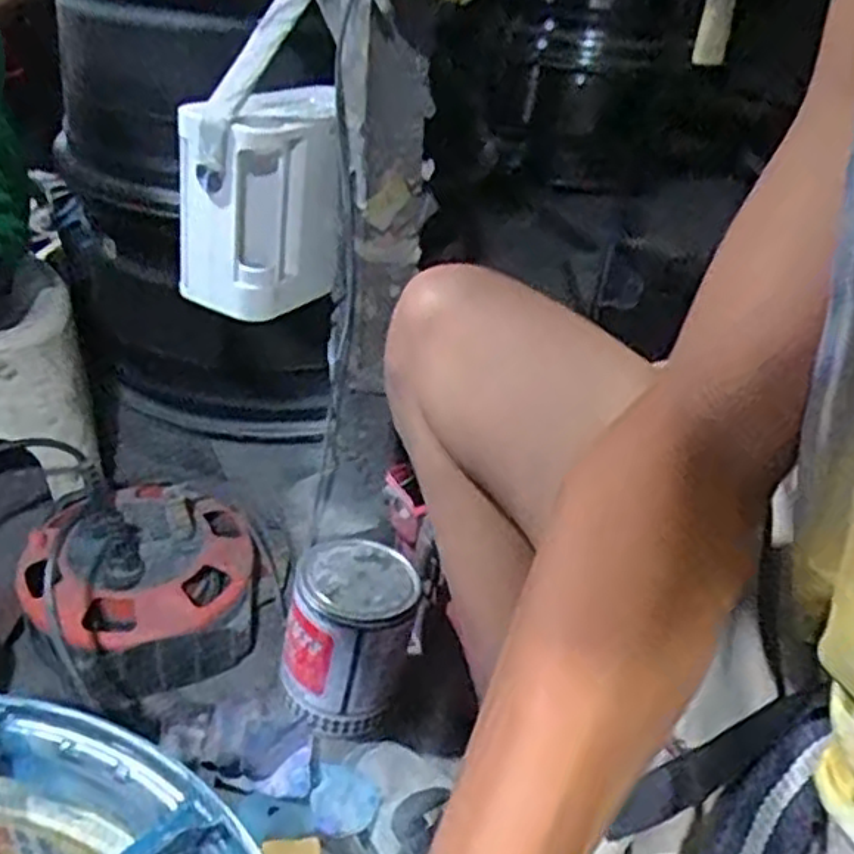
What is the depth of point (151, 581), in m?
0.733
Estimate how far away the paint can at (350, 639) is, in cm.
73.6
